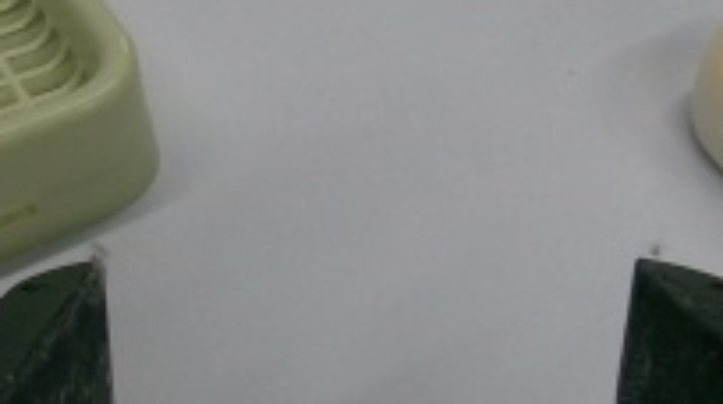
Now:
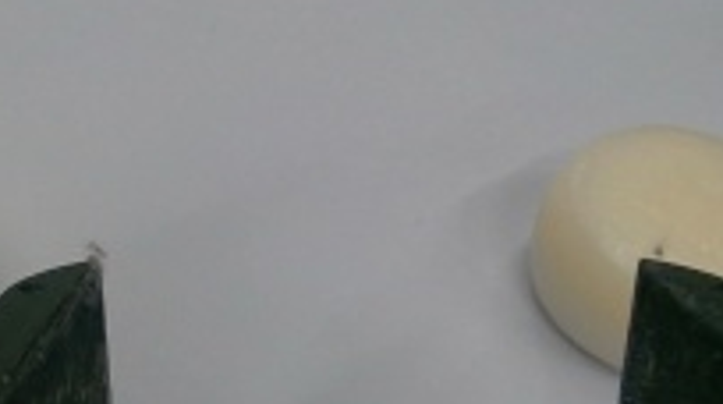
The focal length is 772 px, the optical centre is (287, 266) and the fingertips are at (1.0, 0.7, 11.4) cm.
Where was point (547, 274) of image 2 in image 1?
[713, 120]
